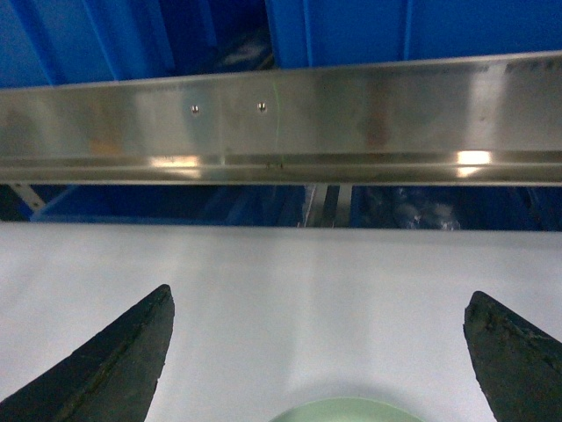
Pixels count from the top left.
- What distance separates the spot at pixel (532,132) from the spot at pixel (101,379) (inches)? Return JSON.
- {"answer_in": 11.7}
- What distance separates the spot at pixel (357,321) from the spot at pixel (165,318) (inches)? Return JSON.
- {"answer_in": 9.2}
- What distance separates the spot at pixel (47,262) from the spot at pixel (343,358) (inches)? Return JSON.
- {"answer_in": 13.9}
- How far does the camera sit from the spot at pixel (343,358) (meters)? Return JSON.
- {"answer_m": 0.277}
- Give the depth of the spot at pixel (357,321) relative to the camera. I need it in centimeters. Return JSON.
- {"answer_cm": 29.8}
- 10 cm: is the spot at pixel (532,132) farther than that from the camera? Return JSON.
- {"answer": true}
